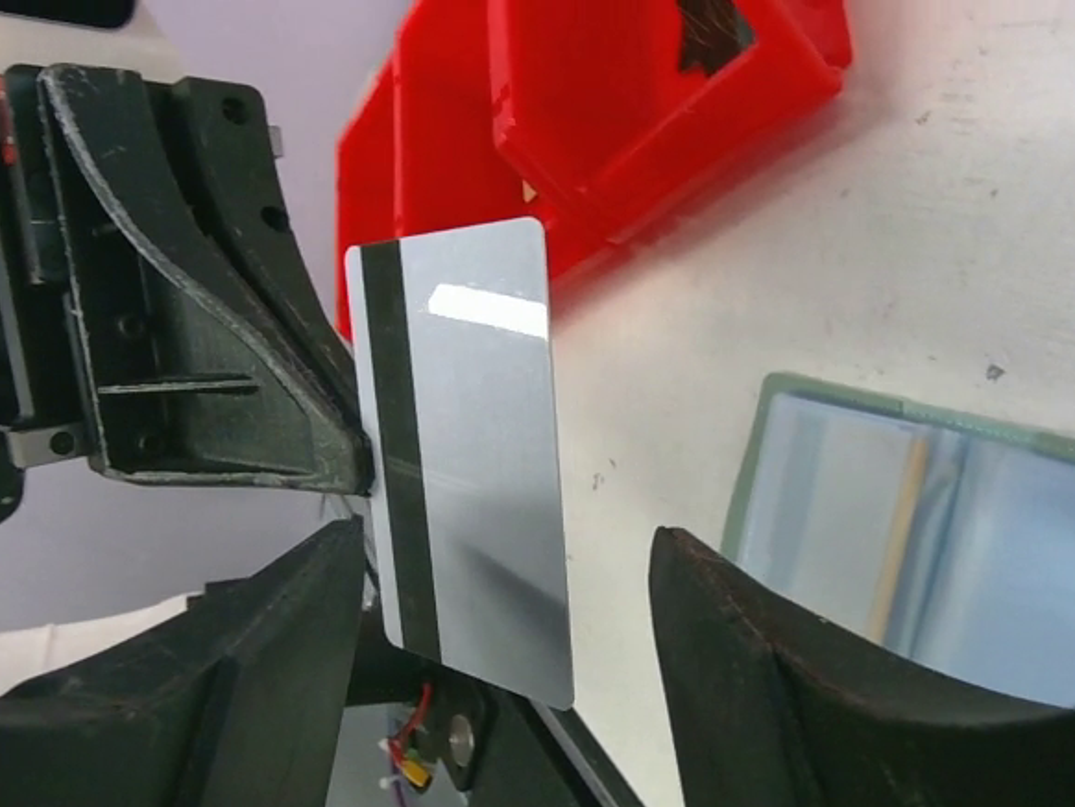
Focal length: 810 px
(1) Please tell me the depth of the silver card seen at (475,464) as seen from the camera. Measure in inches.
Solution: Around 5.8 in.
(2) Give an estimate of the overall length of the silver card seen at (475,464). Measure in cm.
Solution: Around 8.5 cm.
